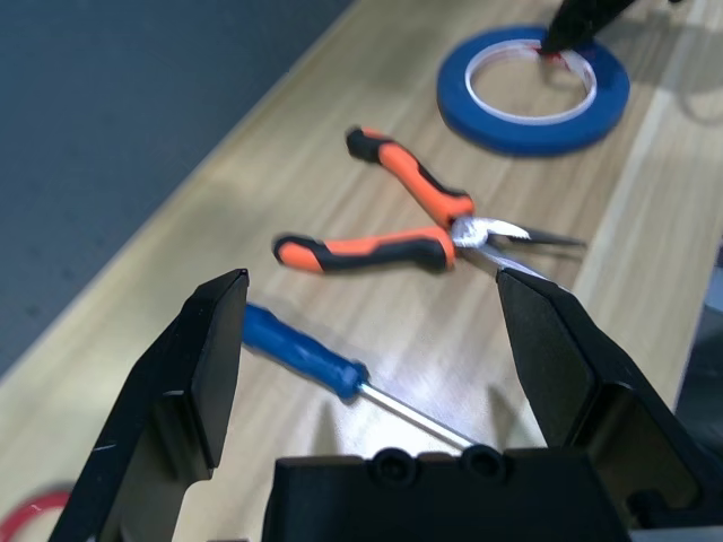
<question>How far into the scene is pixel (480,81), counting from the camera? No need to be exact.</question>
<answer>It's roughly 12 inches from the lens.</answer>
<question>Could you figure out which of pixel (415,191) and pixel (238,419) is farther away?</question>
<answer>Pixel (415,191) is the more distant one.</answer>
<question>Say which is nearer to the lens: pixel (529,424) or pixel (366,251).</question>
<answer>Pixel (529,424).</answer>
<question>Estimate how far pixel (529,424) lies from pixel (415,191) in the physical scene. No need to be exact.</question>
<answer>Close to 5 inches.</answer>
<question>Between pixel (385,267) and pixel (703,479), which is at greater depth?</question>
<answer>Pixel (385,267) is farther.</answer>
